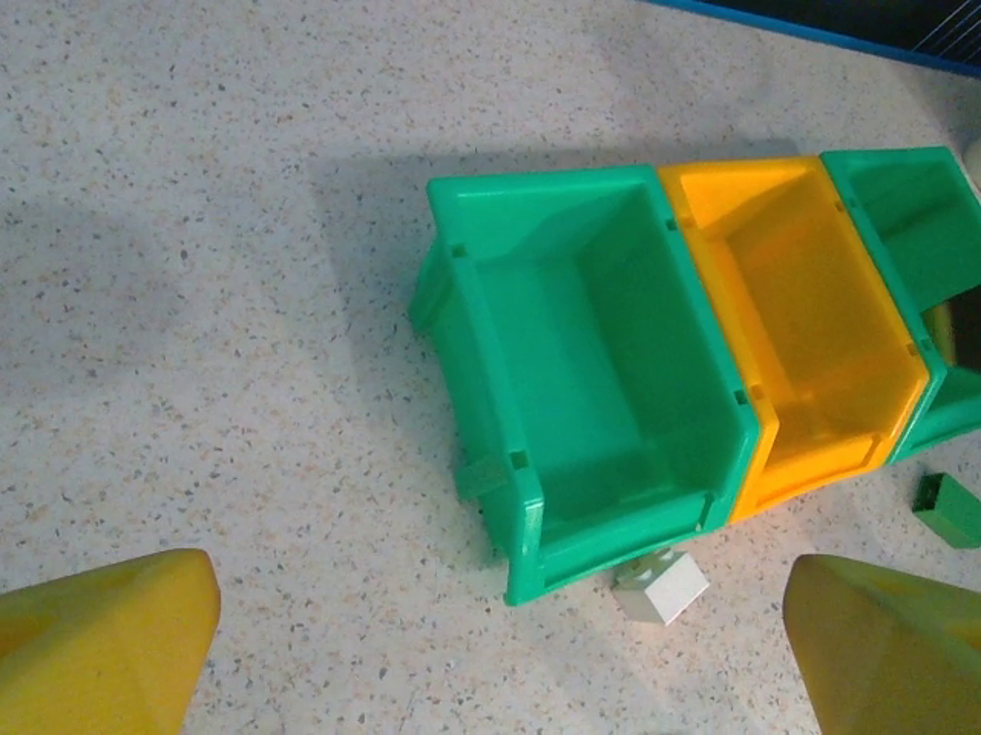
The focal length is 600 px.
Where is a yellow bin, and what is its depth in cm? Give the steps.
Pixel: (833, 368)
Endpoints: (770, 159), (835, 479)
Span in pixels = √((835 − 770)² + (479 − 159)²) = 327 px
Physical span ≈ 18.0 cm
Depth = focal length × physical span ÷ span in pixels = 600 × 18.0 ÷ 327 = 33.0 cm
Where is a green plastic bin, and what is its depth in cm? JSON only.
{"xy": [607, 421], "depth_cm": 32.9}
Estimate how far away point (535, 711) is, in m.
0.271
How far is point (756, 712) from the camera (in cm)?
30.4
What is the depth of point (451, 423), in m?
0.304
